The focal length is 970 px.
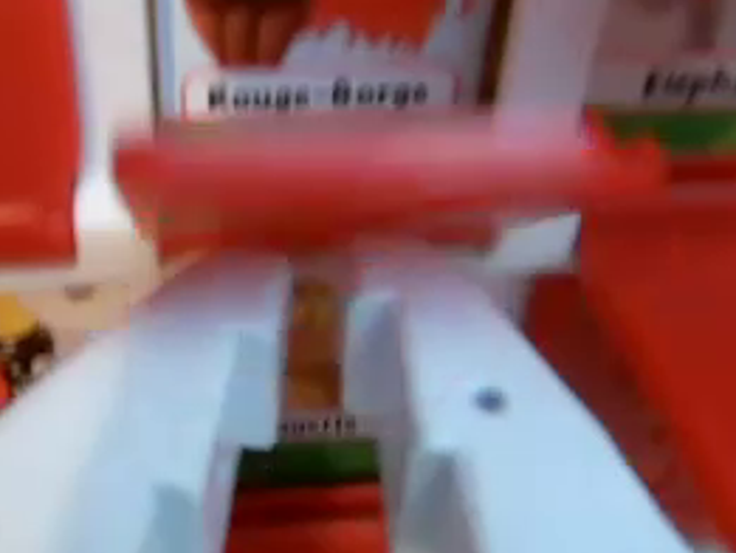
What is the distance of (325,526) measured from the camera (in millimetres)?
101

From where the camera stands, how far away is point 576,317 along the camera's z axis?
86 millimetres

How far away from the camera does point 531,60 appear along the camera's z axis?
6.9 centimetres

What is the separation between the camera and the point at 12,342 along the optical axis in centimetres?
8.7

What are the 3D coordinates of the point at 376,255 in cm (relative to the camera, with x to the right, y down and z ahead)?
(0.1, -0.2, 7.5)

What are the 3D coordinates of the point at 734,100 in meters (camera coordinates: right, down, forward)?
(0.028, -0.014, 0.081)

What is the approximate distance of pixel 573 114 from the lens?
0.07m

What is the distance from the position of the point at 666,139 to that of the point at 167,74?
0.04m

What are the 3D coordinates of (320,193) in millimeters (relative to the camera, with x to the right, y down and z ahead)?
(-3, -6, 66)

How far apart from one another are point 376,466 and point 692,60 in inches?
2.00

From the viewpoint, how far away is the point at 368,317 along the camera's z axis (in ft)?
0.23

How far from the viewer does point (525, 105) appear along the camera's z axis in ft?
0.24

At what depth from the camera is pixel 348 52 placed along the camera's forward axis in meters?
0.07

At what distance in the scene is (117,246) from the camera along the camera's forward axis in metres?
0.07
